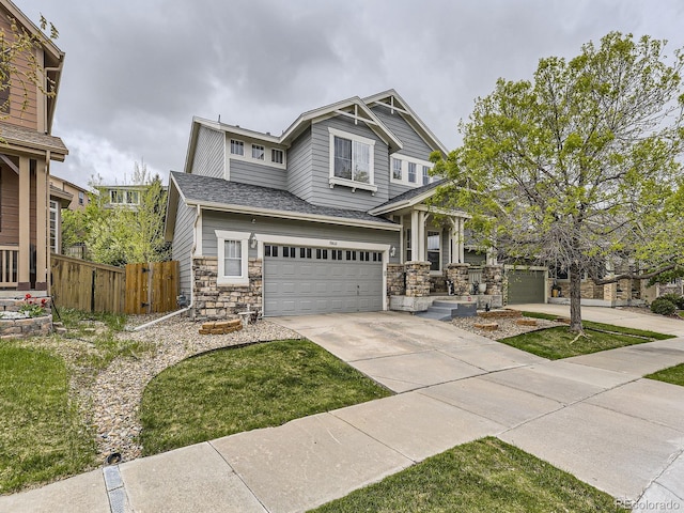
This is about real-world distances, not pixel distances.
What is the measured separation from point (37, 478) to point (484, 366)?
639 cm

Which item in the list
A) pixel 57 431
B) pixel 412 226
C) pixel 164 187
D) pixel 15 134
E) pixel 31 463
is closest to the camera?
pixel 31 463

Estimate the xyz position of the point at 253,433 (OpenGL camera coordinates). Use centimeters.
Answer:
(-91, -183, -356)

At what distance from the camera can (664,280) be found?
1323 centimetres

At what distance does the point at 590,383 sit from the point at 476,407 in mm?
2701

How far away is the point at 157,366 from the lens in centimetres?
553

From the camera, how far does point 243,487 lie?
265 cm

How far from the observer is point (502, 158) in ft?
28.2

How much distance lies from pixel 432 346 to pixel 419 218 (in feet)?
18.3

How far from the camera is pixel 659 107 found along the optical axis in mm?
7891

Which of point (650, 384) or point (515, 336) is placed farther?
point (515, 336)

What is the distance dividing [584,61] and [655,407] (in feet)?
24.9

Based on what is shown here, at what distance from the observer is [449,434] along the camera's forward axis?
12.0 feet

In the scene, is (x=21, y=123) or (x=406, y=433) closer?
(x=406, y=433)

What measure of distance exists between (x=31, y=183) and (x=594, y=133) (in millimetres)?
14406

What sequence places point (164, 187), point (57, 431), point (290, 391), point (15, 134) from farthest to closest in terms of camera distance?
point (164, 187) > point (15, 134) > point (290, 391) > point (57, 431)

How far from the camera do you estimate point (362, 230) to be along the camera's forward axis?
12070mm

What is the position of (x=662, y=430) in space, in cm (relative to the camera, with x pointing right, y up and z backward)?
(371, -201, -398)

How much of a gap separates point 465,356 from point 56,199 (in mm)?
16057

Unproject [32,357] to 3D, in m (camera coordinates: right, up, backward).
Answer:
(-4.64, -1.51, -5.14)

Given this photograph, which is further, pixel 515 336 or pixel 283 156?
pixel 283 156

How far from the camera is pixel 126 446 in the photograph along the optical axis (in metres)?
3.34

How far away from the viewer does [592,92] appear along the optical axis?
8.16 m
